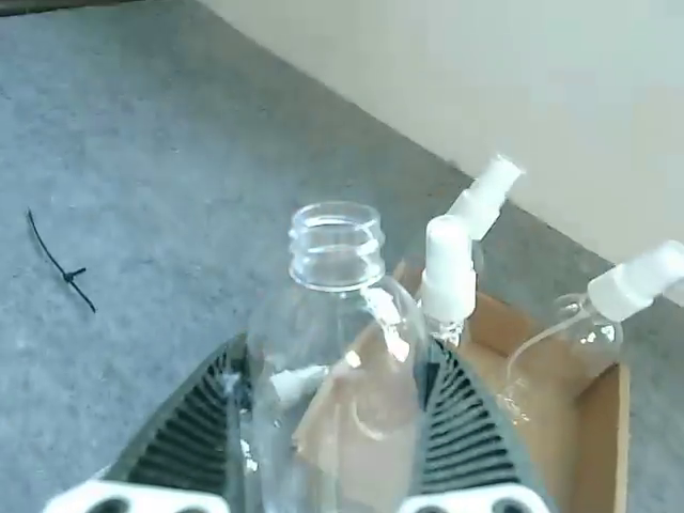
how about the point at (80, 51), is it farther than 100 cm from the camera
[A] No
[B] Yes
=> [A]
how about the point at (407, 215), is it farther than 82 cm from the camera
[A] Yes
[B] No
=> [B]
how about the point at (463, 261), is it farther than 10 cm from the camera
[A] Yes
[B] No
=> [A]
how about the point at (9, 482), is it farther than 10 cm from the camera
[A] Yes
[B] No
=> [A]
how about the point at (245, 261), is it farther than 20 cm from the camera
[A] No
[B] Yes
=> [B]
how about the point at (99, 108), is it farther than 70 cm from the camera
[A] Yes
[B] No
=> [B]
